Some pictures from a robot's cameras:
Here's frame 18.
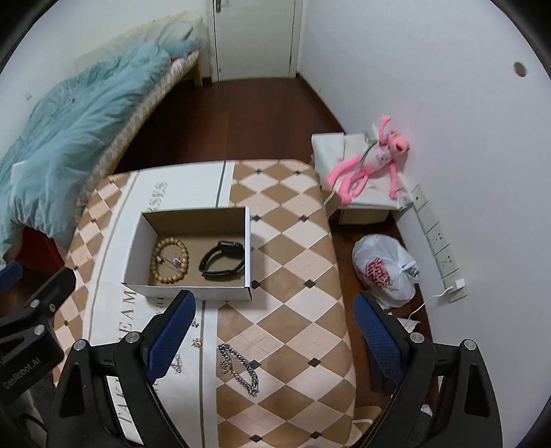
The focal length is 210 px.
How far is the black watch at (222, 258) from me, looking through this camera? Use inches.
The camera is 13.1 inches from the black watch at (222, 258).
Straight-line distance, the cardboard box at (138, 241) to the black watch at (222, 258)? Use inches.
About 5.5 inches.
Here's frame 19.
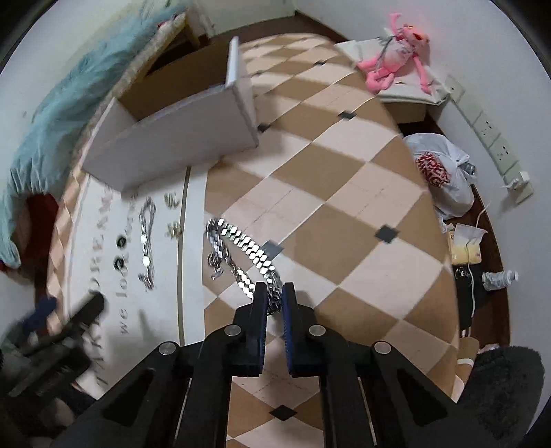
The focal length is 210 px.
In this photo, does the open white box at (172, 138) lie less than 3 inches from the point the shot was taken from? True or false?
false
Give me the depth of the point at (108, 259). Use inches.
The point at (108, 259) sits about 7.2 inches away.
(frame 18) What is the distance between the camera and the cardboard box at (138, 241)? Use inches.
11.0 inches from the camera.
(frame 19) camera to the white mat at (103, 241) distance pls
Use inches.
It's 7.6 inches away.
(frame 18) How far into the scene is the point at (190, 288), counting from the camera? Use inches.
The depth is 9.5 inches.
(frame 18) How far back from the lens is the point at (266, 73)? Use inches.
Roughly 73.9 inches.
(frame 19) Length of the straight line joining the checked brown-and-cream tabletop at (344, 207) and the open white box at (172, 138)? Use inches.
About 5.9 inches, straight-line.
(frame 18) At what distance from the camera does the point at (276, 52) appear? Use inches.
Maybe 64.7 inches.
